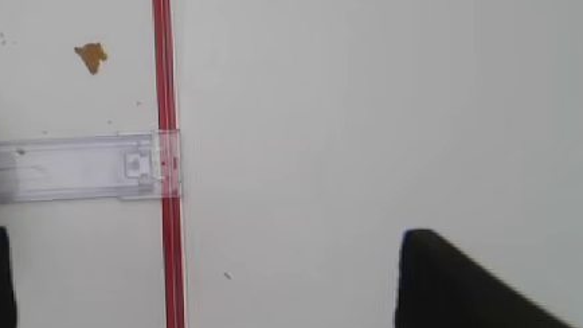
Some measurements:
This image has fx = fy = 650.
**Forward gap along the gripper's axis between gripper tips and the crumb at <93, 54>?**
I'd say 26.2 centimeters.

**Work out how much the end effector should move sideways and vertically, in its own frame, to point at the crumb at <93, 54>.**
The gripper should go 6.3 centimeters left and 4.1 centimeters down.

